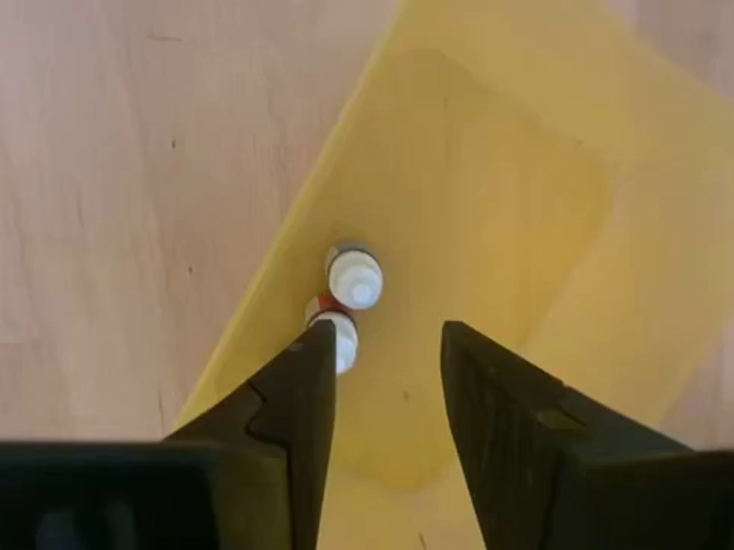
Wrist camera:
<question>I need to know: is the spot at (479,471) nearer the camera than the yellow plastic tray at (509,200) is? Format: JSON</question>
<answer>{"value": true}</answer>
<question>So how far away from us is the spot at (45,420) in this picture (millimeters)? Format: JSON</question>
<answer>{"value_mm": 188}</answer>
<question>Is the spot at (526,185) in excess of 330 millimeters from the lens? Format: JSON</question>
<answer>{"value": false}</answer>
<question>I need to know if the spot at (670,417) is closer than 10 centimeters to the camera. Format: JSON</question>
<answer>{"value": false}</answer>
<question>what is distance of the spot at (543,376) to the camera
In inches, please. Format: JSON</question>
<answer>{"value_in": 3.1}</answer>
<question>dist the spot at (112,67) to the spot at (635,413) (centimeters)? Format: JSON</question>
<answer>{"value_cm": 25.4}</answer>
